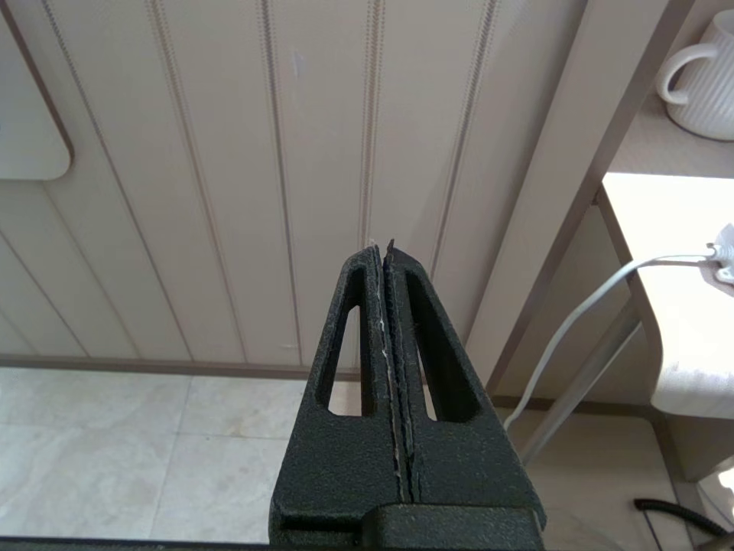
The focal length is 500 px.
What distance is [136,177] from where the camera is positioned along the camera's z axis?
0.72 m

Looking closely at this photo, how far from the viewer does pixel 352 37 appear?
0.57 metres

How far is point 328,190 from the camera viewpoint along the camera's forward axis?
2.414 ft

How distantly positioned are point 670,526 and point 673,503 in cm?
4.9

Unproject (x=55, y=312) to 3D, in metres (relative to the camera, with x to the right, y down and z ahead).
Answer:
(-0.629, 0.075, 0.965)

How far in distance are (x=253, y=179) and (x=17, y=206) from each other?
39.4cm

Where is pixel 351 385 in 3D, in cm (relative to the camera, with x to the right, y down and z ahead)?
(-3.6, 24.7, 112.0)

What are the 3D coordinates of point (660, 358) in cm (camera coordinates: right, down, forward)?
(21.3, 6.1, 37.4)

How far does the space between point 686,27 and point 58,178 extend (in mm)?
827

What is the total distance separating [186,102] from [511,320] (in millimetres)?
524

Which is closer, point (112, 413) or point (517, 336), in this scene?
point (517, 336)

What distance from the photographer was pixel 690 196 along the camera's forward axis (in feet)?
1.56

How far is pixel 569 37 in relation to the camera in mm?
569

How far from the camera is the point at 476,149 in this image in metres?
0.68

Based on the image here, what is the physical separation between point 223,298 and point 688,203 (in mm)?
729

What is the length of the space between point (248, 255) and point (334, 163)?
24.1 cm

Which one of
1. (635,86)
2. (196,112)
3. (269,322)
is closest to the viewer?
(635,86)

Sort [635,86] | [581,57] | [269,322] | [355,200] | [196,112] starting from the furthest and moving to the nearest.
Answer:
1. [269,322]
2. [355,200]
3. [196,112]
4. [581,57]
5. [635,86]

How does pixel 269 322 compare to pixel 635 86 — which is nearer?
pixel 635 86

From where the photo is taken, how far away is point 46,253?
2.750 ft

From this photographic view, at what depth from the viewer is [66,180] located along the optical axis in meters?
0.72

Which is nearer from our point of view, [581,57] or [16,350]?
[581,57]

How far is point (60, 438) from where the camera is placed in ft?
3.30
